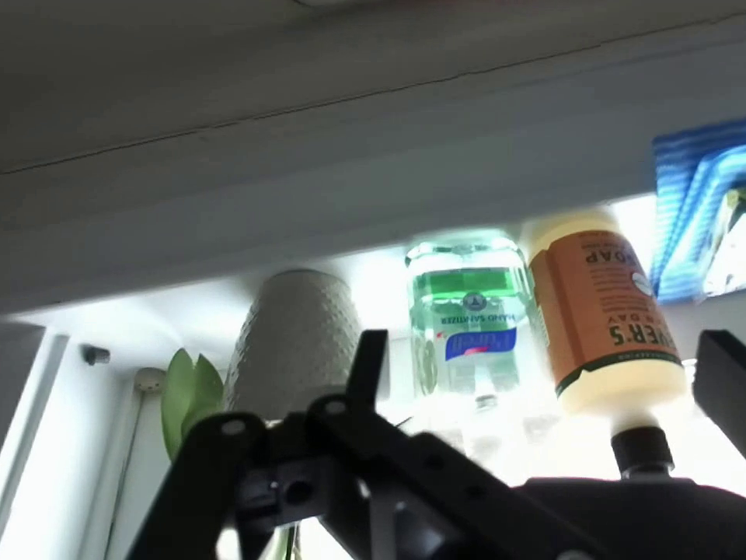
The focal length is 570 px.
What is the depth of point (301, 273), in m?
0.345
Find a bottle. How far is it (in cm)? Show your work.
Location: (607, 335)
Endpoints: (547, 341), (661, 313)
Apparent size = sqrt((661 - 547)^2 + (341 - 313)^2) = 117 px
Real size ≈ 5.9 cm
Distance from the camera = focal length * real size / apparent size = 570 * 5.9 / 117 = 28.7 cm
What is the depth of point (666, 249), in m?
0.357
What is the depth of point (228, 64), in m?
0.485
